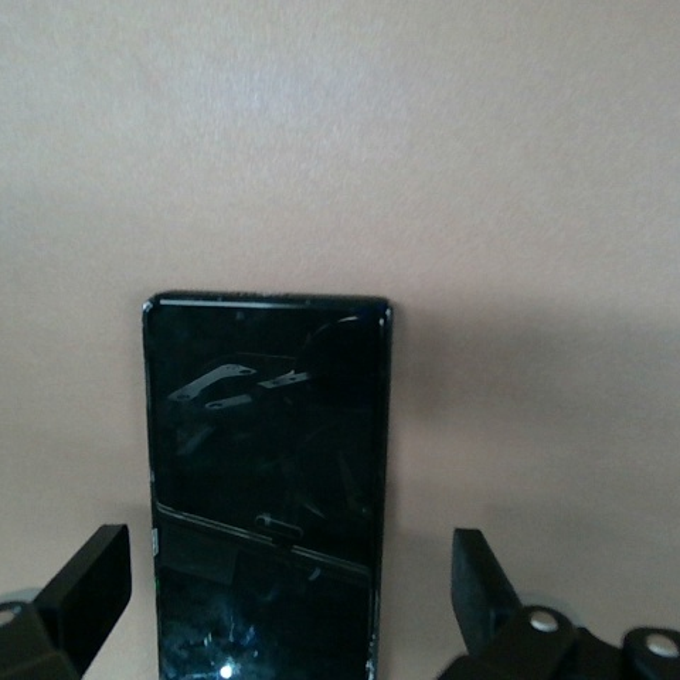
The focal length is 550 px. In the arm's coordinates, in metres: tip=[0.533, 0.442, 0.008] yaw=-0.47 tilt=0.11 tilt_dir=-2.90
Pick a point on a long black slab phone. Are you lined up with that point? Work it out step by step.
Long black slab phone: pixel (265, 480)
Spot straight below the gripper: (297, 536)
Error right in the image: about -0.010 m
Error up in the image: about 0.019 m
Image right, in the arm's axes = (cos(yaw), sin(yaw)) = (cos(-0.47), sin(-0.47)) = (0.892, -0.453)
Image up, in the arm's axes = (-sin(yaw), cos(yaw)) = (0.453, 0.892)
Move = error right * image right + error up * image up = -0.010 * (0.892, -0.453) + 0.019 * (0.453, 0.892) = (0.000, 0.021) m
Target = tip + move = (0.533, 0.442) + (0.000, 0.021) = (0.533, 0.463) m
Distance to move = sqrt(0.000^2 + 0.021^2) = 0.021 m
Lined up (within 0.02 m)? 0.021 >= 0.02, so no
